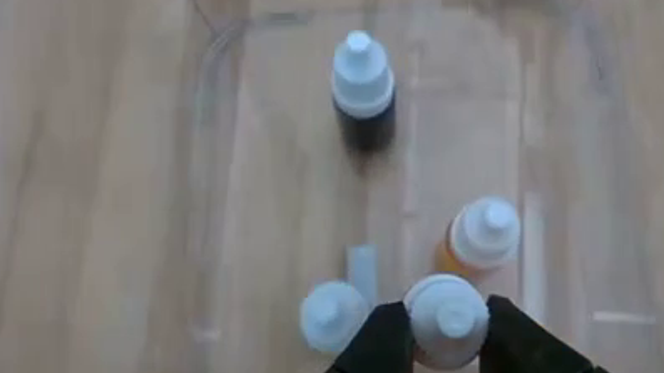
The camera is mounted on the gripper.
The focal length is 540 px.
In this image, the depth of point (641, 153) is roughly 6.7 inches.
From where the picture was taken, point (643, 171) is about 6.6 inches away.
From the viewpoint of this photo, point (360, 216) is 6.9 inches away.
The distance from the camera to point (469, 156) is 6.9 inches.
In camera coordinates, point (139, 193) has a depth of 7.3 inches.
The picture puts point (659, 186) at a depth of 6.5 inches.
The camera sees point (40, 199) at a depth of 7.5 inches.
